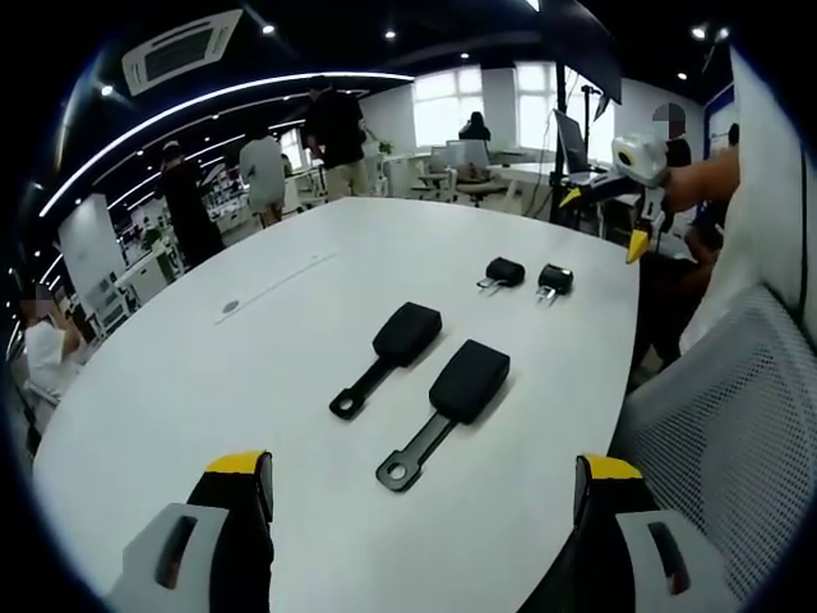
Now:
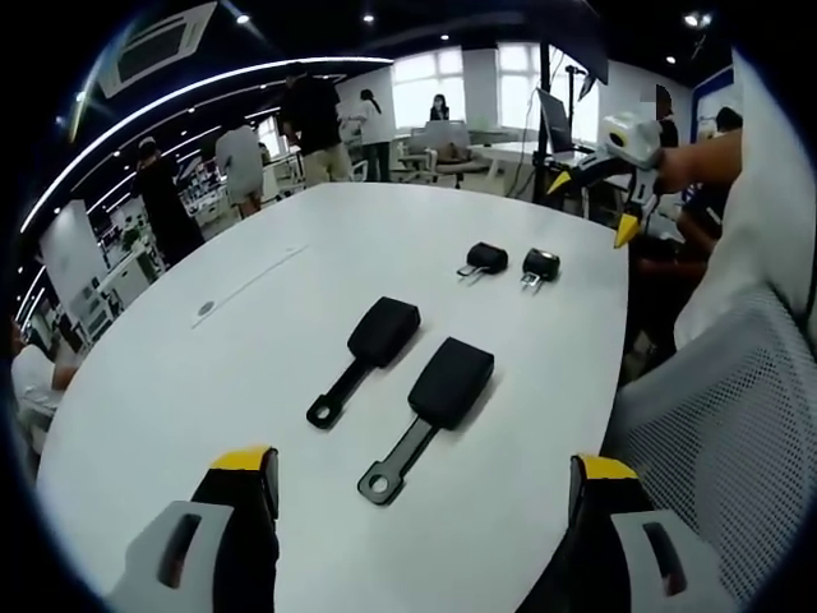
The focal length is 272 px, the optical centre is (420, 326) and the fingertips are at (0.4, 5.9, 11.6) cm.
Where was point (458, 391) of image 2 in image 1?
[475, 389]
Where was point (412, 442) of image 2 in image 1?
[431, 434]
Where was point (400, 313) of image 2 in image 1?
[423, 317]
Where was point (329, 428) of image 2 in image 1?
[352, 419]
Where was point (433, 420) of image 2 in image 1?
[451, 415]
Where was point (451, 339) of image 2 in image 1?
[470, 341]
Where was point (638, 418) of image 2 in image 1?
[646, 419]
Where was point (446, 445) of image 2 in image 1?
[462, 438]
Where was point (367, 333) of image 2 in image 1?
[391, 335]
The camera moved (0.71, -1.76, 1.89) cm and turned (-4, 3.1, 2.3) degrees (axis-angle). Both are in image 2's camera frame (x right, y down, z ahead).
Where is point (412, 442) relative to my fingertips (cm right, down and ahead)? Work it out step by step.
Match in image 1: (431, 434)
Lens distortion: small
With the camera's turn undone = (431, 434) rotated by (4, -3.1, -2.3) degrees = (420, 412)
Parallax in y = 412 - 442 = -30 px
Pixels from centre = 412 - 326 = 86 px
Depth = (focal length · move down - pixels from centre · move ahead) / parallax = (272 · (-1.76) - 86 · 1.89) / (-30) = (-478.72 - 162.54) / (-30) = -641.26 / (-30) = 21.4 cm
Right of the camera ≈ -0.6 cm
Down from the camera ≈ 9.7 cm
Offset = (right, down, depth) - fingertips = (-0.6, 9.7, 21.4) - (0.4, 5.9, 11.6) = (-1.0, 3.8, 9.8) cm
Would closing now pinch that exact spot? no
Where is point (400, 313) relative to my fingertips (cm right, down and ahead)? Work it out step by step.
Match in image 1: (423, 317)
Lens distortion: small
With the camera's turn undone = (423, 317) rotated by (4, -3.1, -2.3) degrees = (408, 298)
Parallax in y = 298 - 313 = -15 px
Pixels from centre = 298 - 326 = -28 px
Depth = (focal length · move down - pixels from centre · move ahead) / parallax = (272 · (-1.76) - (-28) · 1.89) / (-15) = (-478.72 - (-52.92)) / (-15) = -425.8 / (-15) = 28.4 cm
Right of the camera = (x - centre x) · depth / focal length = (400 - 420) · 28.4 / 272 = -2.1 cm
Down from the camera = (y - centre y) · depth / focal length = (313 - 326) · 28.4 / 272 = -1.4 cm
Offset = (right, down, depth) - fingertips = (-2.1, -1.4, 28.4) - (0.4, 5.9, 11.6) = (-2.5, -7.3, 16.8) cm
Would closing now pinch that exact spot? no
